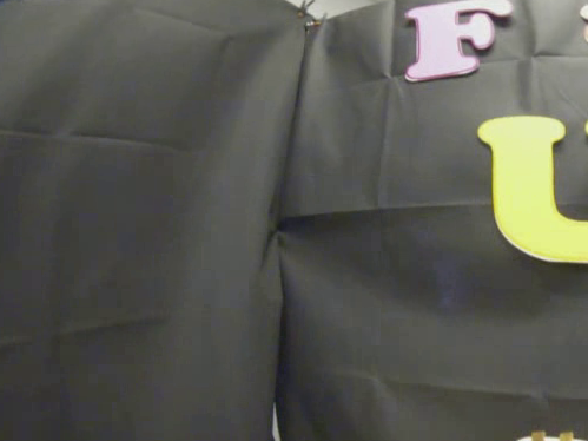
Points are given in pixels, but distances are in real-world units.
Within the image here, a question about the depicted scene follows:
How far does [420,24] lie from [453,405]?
1.115m

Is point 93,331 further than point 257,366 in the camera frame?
No

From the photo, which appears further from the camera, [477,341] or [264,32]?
[264,32]

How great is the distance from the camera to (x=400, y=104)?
0.867m

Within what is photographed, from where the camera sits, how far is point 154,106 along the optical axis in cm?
79.9

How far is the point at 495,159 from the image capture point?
2.194 ft

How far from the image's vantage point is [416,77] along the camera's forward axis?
2.848 feet

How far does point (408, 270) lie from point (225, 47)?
826 millimetres

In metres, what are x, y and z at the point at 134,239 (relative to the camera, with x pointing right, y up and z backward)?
(-0.332, -0.027, -0.734)

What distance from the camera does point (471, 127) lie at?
0.727 m

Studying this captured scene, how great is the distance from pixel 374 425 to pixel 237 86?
3.300ft

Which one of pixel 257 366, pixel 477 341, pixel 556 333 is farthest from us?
pixel 257 366

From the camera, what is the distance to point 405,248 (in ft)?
2.444

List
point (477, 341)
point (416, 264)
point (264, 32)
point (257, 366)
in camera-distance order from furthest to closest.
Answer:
point (264, 32), point (257, 366), point (416, 264), point (477, 341)

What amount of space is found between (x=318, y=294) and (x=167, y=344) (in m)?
0.370

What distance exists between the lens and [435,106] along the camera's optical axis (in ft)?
2.633

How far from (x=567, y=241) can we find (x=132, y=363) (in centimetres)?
88.1

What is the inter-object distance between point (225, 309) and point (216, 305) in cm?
2.7

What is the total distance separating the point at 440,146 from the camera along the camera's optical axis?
763mm

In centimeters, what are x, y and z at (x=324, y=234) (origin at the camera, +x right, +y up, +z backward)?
(7.2, -3.6, -88.5)

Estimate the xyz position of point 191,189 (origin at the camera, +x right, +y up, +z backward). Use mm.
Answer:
(-234, 87, -835)

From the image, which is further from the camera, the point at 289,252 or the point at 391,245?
the point at 289,252

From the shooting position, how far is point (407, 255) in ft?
2.426
